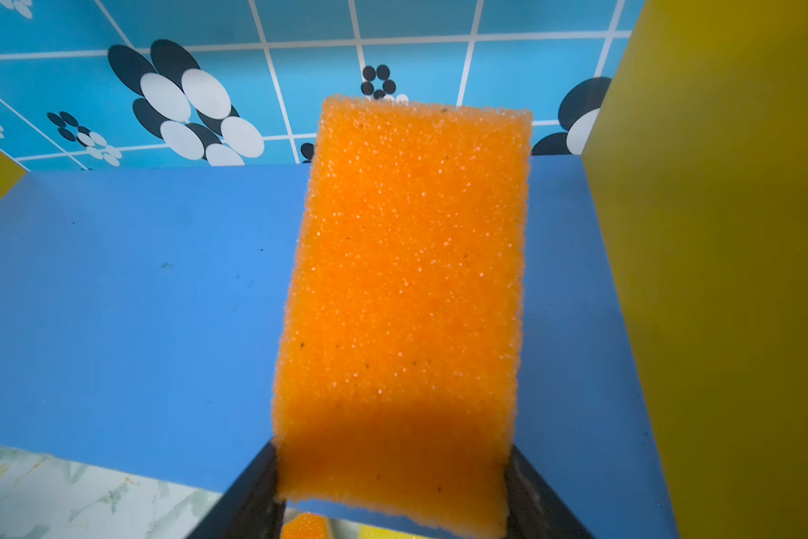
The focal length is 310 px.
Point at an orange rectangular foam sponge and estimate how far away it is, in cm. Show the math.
Pixel: (394, 406)
Edge pixels: (286, 307), (521, 327)
Size in the image = sqrt((521 - 286)^2 + (327 - 307)^2) = 236 px
Actual size: about 6.5 cm
Depth = focal length * actual size / size in the image = 310 * 6.5 / 236 = 8.5 cm
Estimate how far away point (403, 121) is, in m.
0.097
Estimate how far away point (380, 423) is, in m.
0.081
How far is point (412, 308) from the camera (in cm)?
8.6
